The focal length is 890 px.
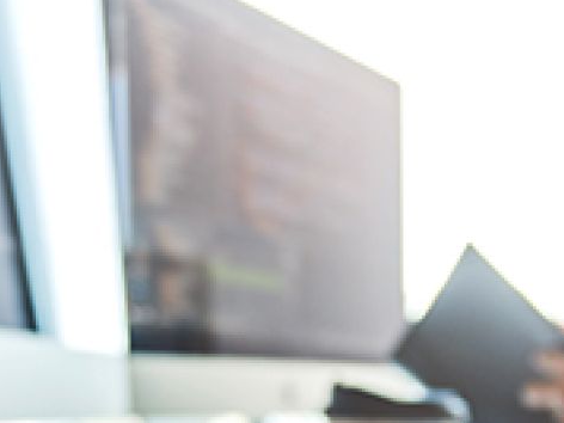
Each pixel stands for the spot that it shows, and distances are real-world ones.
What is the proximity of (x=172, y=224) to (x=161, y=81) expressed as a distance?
0.38 feet

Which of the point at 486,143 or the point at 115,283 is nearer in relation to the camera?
the point at 115,283

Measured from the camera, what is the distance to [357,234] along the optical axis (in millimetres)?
929

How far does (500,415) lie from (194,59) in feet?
1.27

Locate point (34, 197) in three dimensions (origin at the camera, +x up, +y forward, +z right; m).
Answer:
(0.01, 0.68, -0.19)

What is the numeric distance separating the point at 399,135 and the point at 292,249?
0.78 feet

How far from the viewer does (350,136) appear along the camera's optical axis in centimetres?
94

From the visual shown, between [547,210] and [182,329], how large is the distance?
67 cm

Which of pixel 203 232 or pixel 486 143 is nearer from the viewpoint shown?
pixel 203 232

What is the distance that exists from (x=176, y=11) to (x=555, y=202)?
732 millimetres

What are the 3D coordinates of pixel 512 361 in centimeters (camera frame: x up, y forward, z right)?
(-13, 75, 20)

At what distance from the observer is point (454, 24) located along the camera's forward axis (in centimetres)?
94

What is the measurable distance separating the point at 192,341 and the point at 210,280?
54 millimetres

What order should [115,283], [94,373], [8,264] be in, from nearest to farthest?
[8,264]
[94,373]
[115,283]

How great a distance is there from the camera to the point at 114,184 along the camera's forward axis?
0.71m

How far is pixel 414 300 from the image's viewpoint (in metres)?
0.94

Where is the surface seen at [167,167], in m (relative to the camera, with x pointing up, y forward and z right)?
(0.04, 0.72, -0.09)

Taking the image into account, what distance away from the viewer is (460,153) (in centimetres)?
96

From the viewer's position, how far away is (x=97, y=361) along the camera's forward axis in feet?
2.45

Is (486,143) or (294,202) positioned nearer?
(294,202)

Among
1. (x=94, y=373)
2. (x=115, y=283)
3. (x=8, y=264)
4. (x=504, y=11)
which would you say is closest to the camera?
(x=8, y=264)

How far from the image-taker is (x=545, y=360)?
2.65 ft

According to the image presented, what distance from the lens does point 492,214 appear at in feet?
3.52
